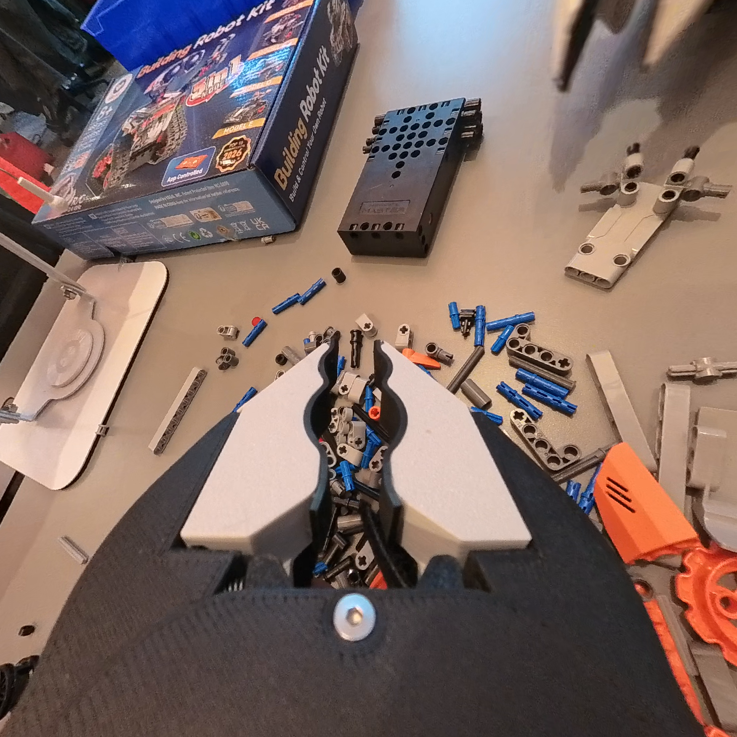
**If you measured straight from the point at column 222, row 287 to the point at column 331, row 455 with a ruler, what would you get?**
189 millimetres

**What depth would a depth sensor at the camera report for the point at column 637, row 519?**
124 millimetres

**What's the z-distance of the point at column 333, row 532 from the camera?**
176 millimetres

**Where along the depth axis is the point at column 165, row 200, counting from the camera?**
277 millimetres

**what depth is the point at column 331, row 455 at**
188 millimetres

